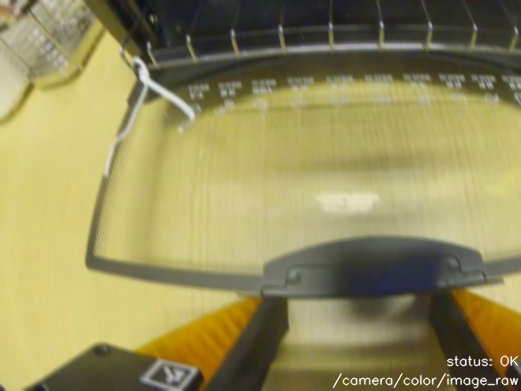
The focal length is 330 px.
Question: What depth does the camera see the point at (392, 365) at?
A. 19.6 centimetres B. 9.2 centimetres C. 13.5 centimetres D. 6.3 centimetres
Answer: C

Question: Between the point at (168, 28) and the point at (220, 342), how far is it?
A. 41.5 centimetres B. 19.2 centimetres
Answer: B

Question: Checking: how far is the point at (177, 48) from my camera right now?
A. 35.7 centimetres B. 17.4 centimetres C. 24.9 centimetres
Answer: B

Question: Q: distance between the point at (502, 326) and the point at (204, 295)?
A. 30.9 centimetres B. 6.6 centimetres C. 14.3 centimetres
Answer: C

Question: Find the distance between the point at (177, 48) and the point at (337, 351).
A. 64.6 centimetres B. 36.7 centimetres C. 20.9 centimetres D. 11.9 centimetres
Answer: C

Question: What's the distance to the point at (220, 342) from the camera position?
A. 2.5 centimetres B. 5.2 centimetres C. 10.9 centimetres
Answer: C

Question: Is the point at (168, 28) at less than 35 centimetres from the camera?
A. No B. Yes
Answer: B

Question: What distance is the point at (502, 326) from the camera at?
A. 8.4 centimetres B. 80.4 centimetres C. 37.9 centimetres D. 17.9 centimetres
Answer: A

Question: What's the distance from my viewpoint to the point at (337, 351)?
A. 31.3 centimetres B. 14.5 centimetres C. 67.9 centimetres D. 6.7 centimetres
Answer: B

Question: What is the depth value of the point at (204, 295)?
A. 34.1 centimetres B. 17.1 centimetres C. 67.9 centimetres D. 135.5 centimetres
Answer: B

